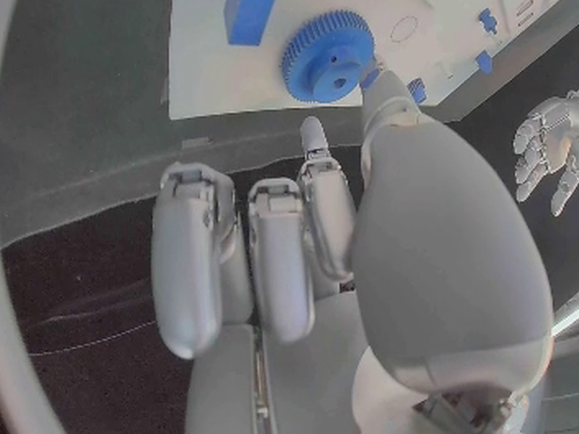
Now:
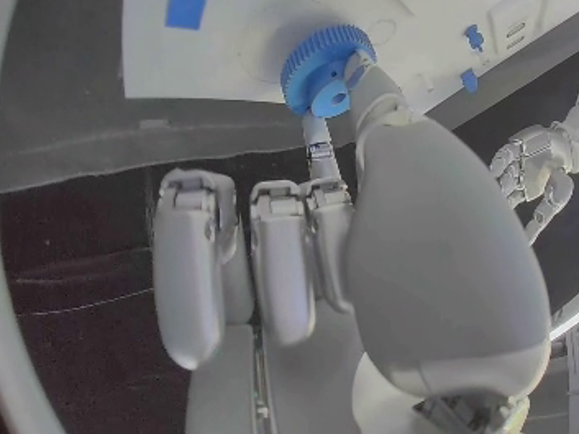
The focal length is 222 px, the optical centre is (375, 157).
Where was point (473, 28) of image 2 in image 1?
[486, 12]
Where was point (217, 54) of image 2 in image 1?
[260, 68]
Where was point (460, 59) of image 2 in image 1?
[475, 43]
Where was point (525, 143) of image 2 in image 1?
[544, 116]
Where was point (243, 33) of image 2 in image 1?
[285, 45]
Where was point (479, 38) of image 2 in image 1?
[493, 21]
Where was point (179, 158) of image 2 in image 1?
hidden
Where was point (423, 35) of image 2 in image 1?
[442, 26]
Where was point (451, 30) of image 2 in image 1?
[467, 17]
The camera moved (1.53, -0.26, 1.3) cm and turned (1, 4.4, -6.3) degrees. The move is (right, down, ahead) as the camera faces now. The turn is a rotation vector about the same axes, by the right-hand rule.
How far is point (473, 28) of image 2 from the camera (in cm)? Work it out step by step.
In image 1: (486, 12)
Lens distortion: too large to triangulate
Depth ~ 18.6 cm
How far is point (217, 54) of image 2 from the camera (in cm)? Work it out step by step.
In image 1: (260, 68)
Lens distortion: too large to triangulate
Depth ~ 9.9 cm
